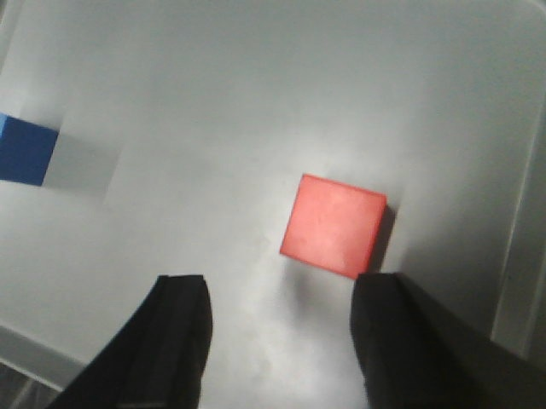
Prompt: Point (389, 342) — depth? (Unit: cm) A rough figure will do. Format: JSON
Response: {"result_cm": 9}

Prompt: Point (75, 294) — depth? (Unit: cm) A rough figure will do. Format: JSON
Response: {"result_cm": 25}

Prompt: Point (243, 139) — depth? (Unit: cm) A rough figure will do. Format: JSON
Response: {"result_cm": 23}

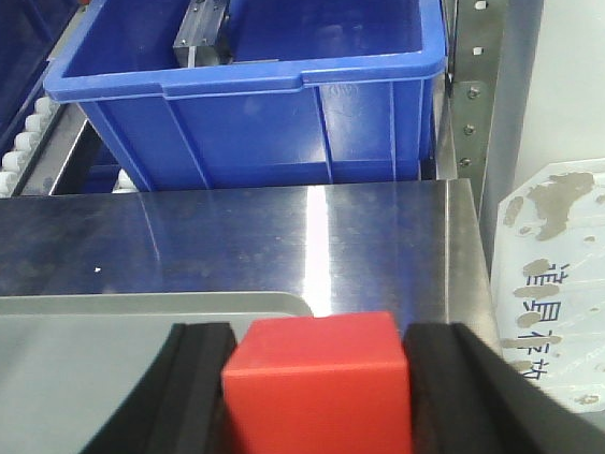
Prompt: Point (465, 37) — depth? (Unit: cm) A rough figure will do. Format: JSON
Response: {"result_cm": 58}

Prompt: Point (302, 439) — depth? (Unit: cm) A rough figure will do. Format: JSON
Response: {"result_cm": 10}

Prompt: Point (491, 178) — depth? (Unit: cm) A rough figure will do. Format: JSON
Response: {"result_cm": 84}

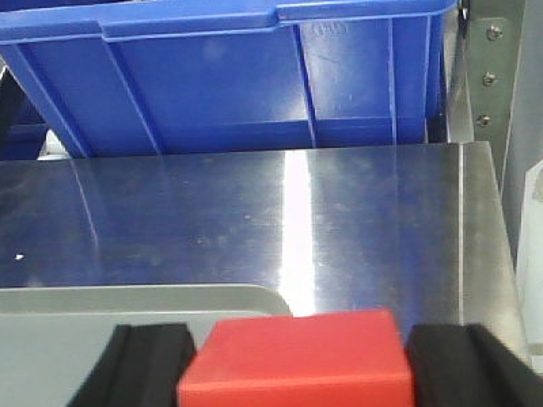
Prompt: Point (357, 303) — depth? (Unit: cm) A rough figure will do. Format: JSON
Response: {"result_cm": 43}

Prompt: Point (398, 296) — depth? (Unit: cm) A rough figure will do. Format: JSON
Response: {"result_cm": 43}

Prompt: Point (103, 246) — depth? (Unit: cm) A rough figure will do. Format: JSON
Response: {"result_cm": 51}

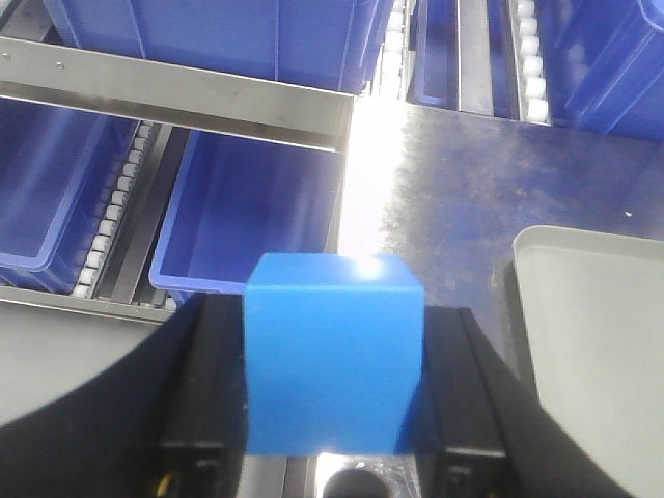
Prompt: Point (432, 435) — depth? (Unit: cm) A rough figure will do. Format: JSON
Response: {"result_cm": 8}

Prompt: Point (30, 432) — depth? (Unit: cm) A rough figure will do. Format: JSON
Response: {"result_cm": 7}

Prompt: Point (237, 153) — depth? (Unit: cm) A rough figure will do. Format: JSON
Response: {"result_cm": 116}

